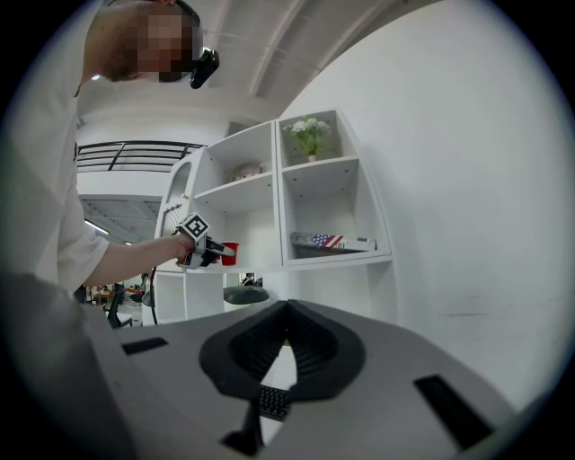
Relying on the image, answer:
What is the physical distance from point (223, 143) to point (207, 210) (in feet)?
1.189

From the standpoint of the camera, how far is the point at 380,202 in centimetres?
32.2

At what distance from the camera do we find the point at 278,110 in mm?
3130

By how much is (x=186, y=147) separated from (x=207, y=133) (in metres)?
0.764

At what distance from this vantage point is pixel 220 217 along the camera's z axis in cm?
69.9

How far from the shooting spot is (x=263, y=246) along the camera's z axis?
646 mm

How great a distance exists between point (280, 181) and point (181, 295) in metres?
0.806

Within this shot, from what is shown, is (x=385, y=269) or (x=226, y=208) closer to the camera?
(x=385, y=269)

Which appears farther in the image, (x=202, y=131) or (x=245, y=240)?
(x=202, y=131)

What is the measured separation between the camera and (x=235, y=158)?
708 millimetres

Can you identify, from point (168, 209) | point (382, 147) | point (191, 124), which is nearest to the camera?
point (382, 147)

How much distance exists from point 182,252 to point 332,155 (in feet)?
2.413

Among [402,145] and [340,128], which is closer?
[402,145]

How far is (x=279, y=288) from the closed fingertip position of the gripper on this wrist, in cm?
134.5

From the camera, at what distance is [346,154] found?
1.597 ft

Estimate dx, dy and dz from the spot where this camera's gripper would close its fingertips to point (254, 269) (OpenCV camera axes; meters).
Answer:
(-0.088, 0.059, 0.264)

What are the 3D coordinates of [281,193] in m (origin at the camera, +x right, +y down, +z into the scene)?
(-0.020, -0.114, 0.409)

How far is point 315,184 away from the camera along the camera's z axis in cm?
51.1

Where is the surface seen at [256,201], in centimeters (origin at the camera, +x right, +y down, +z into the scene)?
(-14.9, -13.6, 61.8)

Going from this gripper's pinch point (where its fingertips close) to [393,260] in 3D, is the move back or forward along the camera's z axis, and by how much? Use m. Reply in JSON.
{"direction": "forward", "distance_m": 0.177}

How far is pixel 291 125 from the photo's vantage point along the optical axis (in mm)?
507

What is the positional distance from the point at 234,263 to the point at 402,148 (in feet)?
2.406

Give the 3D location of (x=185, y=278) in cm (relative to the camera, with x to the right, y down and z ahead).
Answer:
(-39.8, 18.8, 43.5)

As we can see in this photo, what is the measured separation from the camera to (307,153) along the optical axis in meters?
0.538

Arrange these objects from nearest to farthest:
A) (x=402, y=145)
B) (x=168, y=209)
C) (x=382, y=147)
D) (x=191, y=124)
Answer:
(x=402, y=145) < (x=382, y=147) < (x=168, y=209) < (x=191, y=124)

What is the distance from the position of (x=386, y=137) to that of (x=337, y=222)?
1.384 ft

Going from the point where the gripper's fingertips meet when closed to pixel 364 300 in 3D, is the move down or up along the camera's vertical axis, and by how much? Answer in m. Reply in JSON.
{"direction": "down", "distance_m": 0.255}
